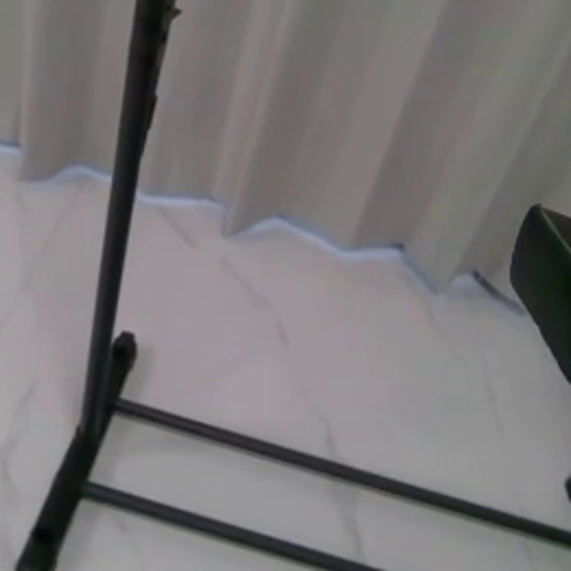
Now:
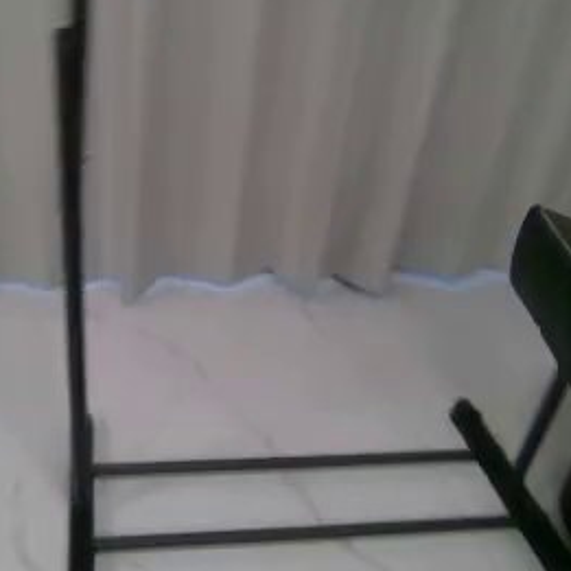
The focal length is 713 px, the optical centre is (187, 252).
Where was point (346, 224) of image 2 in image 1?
[512, 218]
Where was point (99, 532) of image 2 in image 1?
[95, 476]
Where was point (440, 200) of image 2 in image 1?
out of view
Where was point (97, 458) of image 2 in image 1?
[125, 392]
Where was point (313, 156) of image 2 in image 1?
[496, 124]
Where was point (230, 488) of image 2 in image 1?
[264, 479]
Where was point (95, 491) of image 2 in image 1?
[109, 427]
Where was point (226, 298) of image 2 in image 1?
[340, 263]
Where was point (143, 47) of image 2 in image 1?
out of view
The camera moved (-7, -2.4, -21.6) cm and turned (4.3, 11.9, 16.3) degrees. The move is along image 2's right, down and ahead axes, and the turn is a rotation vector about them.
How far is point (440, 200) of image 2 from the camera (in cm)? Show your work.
Same point in image 1: out of view, so can't triangulate
Depth by eye ≈ 162.7 cm
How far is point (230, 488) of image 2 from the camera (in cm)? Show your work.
Same point in image 1: (264, 479)
Lens distortion: small
Without the rotation = (264, 479) rotated by (-4.3, -11.9, -16.3) degrees = (187, 526)
Disparity in x = 187 − 230 = -43 px
Pixels from centre = 187 − 187 = 0 px
Depth = (focal length × move right − pixels from centre × move ahead) / disparity = (713 × (-7) − 0 × (-21.6)) / (-43) = (-4991 − 0) / (-43) = -4991 / (-43) = 116.1 cm
